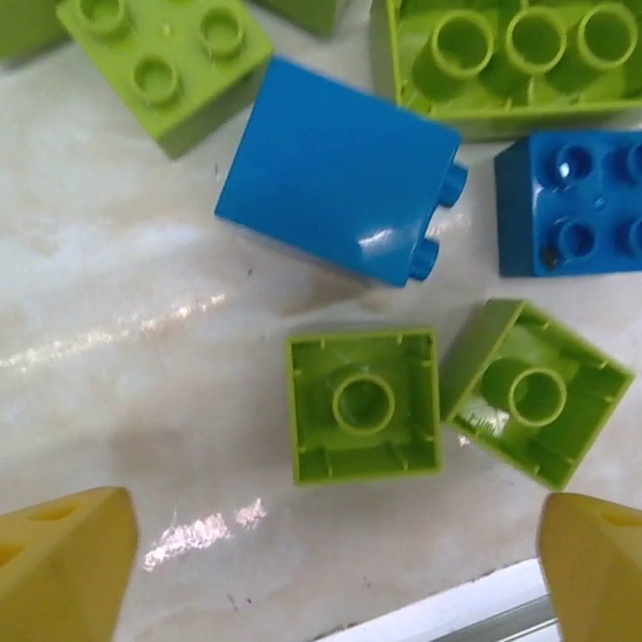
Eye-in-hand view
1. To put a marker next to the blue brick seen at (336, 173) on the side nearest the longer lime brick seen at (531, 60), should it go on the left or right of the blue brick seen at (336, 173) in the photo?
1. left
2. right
2
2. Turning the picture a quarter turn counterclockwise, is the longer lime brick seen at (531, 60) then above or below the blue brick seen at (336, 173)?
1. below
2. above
2
